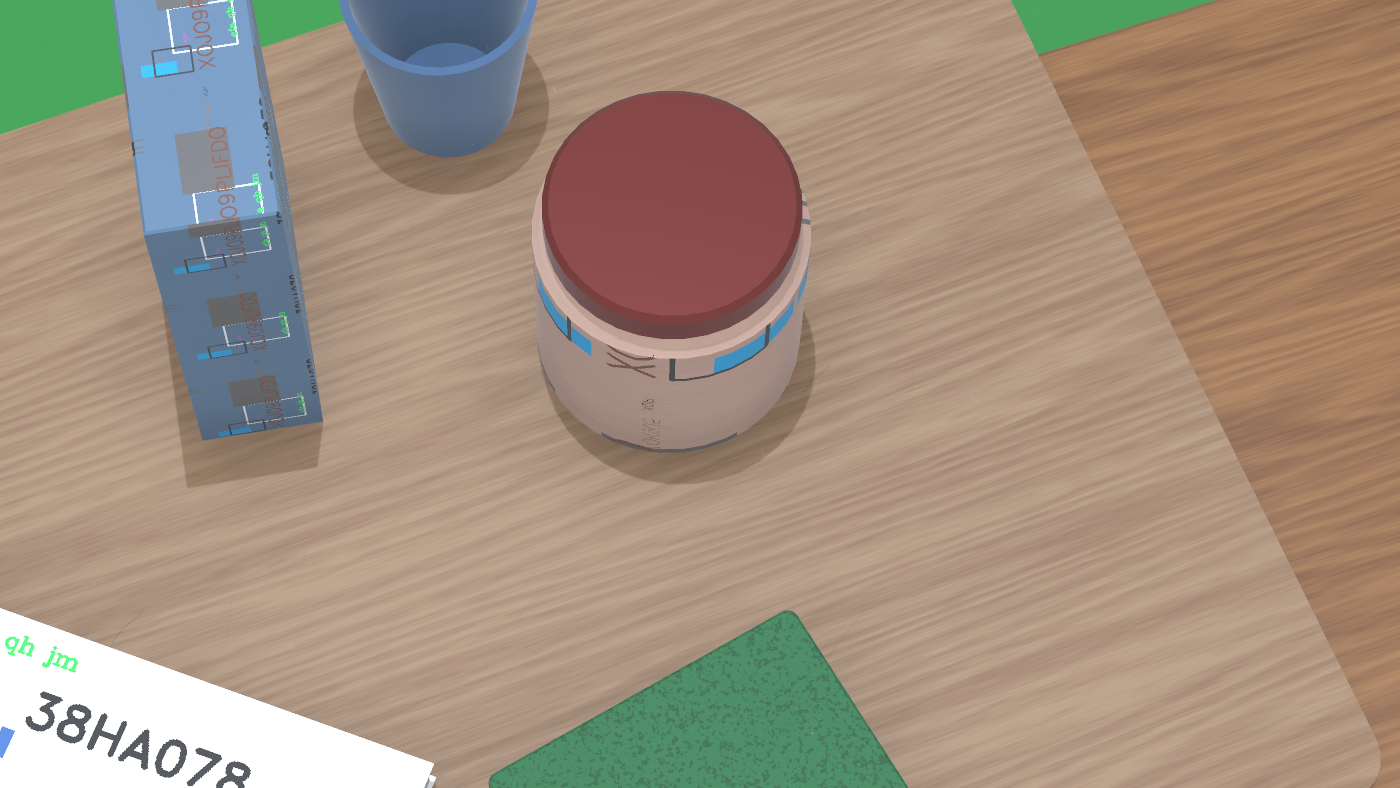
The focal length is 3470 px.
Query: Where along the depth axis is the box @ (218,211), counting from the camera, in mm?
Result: 1013mm
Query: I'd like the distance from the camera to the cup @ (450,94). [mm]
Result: 1140mm
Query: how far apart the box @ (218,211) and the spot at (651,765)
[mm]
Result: 218mm
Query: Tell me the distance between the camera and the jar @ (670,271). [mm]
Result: 1068mm
